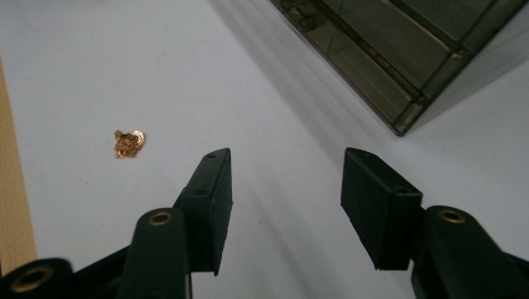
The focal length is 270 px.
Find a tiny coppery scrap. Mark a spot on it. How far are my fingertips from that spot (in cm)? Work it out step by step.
Where the fingertips would meet: pixel (285, 165), depth ≈ 11.2 cm
Tiny coppery scrap: pixel (129, 140), depth ≈ 18.3 cm
Ahead = object depth − fingertip depth = 18.3 − 11.2 = 7.1 cm
Right of the fingertips ≈ -10.0 cm
Down from the fingertips ≈ -1.3 cm
Distance = √(ahead² + right² + down²) = √(7.1² + (-10.0)² + (-1.3)²) = 12.3 cm
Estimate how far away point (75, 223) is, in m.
0.161
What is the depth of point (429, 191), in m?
0.164
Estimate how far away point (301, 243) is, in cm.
15.4
